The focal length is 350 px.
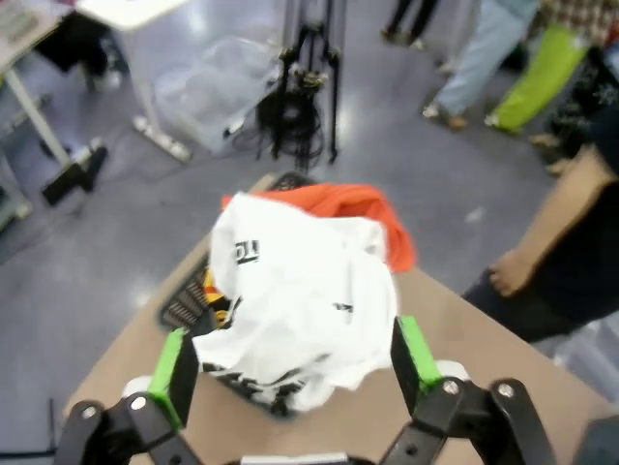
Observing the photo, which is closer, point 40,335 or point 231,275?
point 231,275

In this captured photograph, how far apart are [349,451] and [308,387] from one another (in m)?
0.194

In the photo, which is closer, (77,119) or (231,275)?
(231,275)

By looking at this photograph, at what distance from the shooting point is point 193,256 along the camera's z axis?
59.0 cm

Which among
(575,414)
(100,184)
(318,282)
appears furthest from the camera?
(100,184)

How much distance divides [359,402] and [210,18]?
3.053m

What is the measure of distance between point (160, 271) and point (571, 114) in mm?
2509

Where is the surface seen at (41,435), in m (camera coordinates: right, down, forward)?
(-1.236, 0.891, 1.089)

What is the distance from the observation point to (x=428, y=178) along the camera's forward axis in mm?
1793

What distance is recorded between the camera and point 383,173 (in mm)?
1790

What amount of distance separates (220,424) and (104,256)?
1.352 meters

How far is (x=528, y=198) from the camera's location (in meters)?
1.788

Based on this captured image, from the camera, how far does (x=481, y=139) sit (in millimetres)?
1966

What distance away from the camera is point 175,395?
0.346 ft

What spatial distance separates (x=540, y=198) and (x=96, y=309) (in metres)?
2.465

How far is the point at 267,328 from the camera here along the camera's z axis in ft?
1.144

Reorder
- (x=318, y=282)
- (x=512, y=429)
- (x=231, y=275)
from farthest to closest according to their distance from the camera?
(x=231, y=275) → (x=318, y=282) → (x=512, y=429)

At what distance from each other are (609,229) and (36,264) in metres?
2.207

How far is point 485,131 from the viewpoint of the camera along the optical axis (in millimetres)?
2010

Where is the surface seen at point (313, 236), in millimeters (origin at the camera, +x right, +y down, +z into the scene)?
(5, -5, 401)

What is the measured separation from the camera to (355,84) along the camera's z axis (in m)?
2.111

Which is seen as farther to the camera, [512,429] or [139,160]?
[139,160]

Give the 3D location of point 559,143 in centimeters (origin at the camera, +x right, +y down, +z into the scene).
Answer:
(167.0, -65.2, 187.5)
